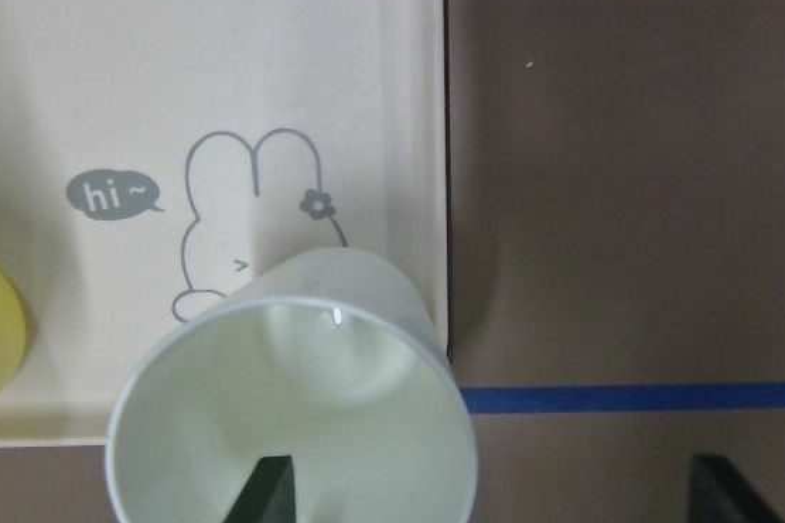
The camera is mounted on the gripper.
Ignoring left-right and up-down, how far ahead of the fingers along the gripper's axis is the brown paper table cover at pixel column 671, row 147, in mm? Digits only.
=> 59
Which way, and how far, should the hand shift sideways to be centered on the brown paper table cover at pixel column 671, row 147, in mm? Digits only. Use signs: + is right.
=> +58
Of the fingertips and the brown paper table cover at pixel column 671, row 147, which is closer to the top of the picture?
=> the brown paper table cover at pixel column 671, row 147
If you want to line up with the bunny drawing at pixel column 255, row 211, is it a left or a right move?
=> left
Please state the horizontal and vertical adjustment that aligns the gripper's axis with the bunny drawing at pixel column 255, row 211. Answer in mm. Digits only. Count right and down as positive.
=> -74, -59
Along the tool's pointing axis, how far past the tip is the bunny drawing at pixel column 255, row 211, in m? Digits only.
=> 0.05
